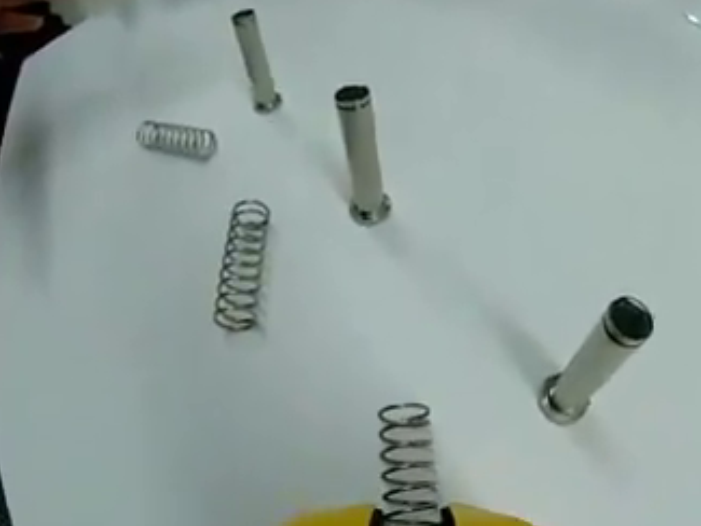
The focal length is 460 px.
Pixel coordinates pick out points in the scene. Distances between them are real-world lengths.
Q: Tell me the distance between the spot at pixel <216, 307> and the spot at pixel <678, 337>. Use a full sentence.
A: The distance separating the spot at pixel <216, 307> and the spot at pixel <678, 337> is roughly 172 mm.
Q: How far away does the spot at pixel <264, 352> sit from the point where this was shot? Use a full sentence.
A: From the lens, the spot at pixel <264, 352> is about 155 mm away.
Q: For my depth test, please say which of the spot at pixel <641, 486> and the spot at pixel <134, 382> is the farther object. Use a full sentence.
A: Looking at the spot at pixel <641, 486> and the spot at pixel <134, 382>, the one further back is the spot at pixel <134, 382>.
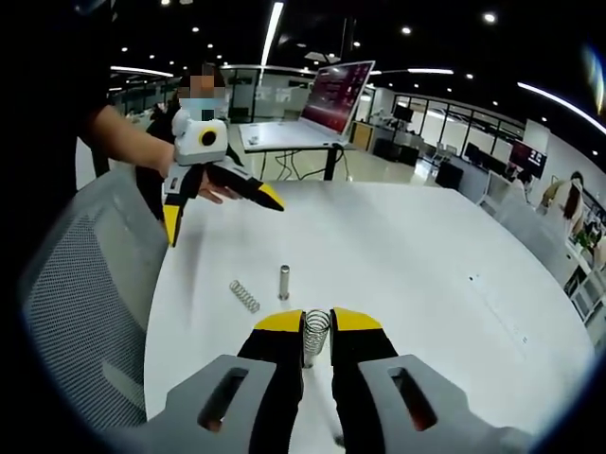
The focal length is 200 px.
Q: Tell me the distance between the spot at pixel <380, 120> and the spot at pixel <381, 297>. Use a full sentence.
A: The distance separating the spot at pixel <380, 120> and the spot at pixel <381, 297> is roughly 5589 mm.
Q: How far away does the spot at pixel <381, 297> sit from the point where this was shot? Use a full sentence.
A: From the lens, the spot at pixel <381, 297> is about 282 mm away.
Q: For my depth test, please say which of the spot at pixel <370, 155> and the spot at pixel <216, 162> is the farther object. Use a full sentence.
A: Looking at the spot at pixel <370, 155> and the spot at pixel <216, 162>, the one further back is the spot at pixel <370, 155>.
